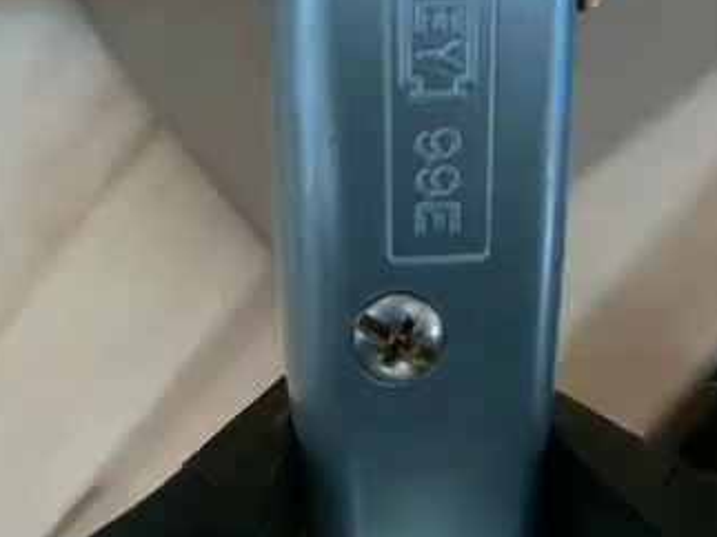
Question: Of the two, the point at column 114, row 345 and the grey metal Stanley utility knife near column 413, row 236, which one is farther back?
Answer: My answer is the point at column 114, row 345.

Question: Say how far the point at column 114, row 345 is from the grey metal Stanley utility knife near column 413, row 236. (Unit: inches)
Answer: It comes to 5.5 inches.

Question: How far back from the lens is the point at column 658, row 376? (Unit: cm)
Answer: Roughly 23.9 centimeters.

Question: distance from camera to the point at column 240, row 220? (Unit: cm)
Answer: The camera is 19.2 centimeters from the point at column 240, row 220.

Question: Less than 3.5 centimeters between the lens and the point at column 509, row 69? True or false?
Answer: false

